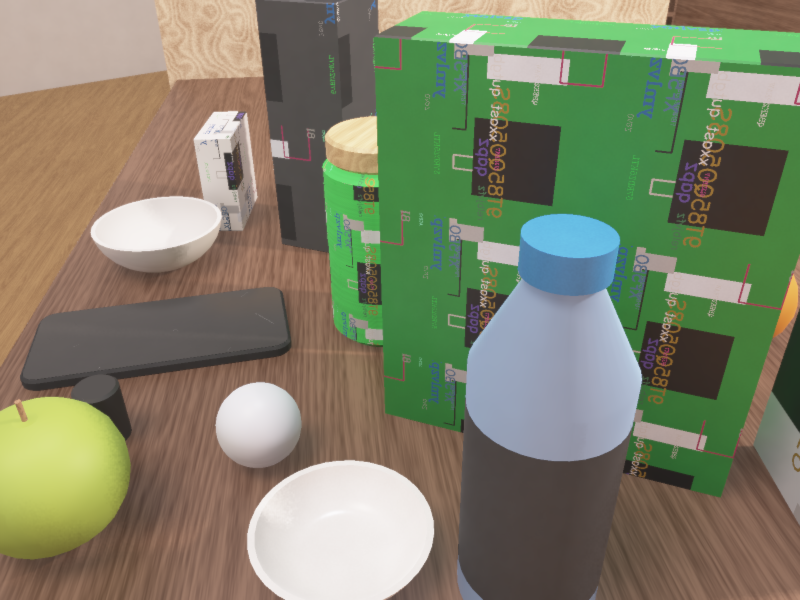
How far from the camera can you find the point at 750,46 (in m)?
0.267

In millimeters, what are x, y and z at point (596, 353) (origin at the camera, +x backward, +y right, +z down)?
(-221, 61, 17)

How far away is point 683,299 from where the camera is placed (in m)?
0.300

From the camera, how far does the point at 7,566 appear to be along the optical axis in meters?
0.316

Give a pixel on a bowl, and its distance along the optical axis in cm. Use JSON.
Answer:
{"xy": [340, 533], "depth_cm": 32.4}

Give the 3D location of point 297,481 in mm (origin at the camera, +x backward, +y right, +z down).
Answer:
(-332, -48, 85)

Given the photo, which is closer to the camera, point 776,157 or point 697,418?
point 776,157

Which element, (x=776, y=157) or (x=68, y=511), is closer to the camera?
(x=776, y=157)

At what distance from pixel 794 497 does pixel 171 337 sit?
358 millimetres

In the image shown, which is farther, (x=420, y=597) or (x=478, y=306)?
(x=478, y=306)

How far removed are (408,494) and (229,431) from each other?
0.301ft

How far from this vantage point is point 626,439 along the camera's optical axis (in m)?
0.240

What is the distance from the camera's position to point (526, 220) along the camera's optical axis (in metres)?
0.308

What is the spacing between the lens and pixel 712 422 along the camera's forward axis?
0.325 m

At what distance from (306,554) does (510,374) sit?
147 mm

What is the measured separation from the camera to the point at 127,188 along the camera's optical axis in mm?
680

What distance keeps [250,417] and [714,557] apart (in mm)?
221

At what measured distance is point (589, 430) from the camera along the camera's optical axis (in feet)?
0.736
